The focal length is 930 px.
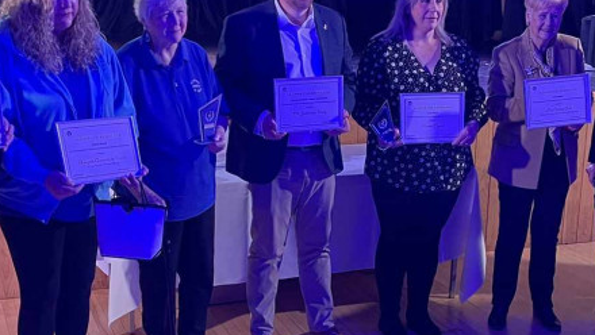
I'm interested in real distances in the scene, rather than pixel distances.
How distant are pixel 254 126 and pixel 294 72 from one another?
0.78ft

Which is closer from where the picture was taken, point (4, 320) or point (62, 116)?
point (62, 116)

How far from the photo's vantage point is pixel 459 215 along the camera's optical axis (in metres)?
3.63

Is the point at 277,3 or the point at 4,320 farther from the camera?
the point at 4,320

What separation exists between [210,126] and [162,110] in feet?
0.53

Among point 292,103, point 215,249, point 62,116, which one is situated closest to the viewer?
point 62,116

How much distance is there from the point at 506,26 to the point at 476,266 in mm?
3924

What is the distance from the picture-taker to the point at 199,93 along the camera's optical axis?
2.78 m

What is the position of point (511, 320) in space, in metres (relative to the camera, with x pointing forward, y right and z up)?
(3.70, 0.87, -0.62)

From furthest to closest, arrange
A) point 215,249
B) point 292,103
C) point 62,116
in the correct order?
point 215,249, point 292,103, point 62,116

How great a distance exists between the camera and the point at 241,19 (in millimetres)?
3020

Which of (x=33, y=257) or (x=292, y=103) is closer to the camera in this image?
(x=33, y=257)

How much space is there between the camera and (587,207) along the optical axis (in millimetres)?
4902

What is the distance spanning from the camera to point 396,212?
10.9 feet

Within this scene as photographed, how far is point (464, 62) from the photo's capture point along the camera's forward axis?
326 cm

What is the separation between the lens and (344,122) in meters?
3.06

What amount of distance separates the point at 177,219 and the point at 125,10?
14.1 ft

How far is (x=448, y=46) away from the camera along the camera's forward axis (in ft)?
10.6

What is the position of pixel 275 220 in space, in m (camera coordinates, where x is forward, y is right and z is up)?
(3.10, -0.07, -0.18)

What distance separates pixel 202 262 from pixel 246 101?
53cm

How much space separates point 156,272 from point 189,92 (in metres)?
0.57

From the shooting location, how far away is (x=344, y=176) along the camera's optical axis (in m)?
3.77

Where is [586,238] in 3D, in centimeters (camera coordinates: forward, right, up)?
(495, 156, -38)
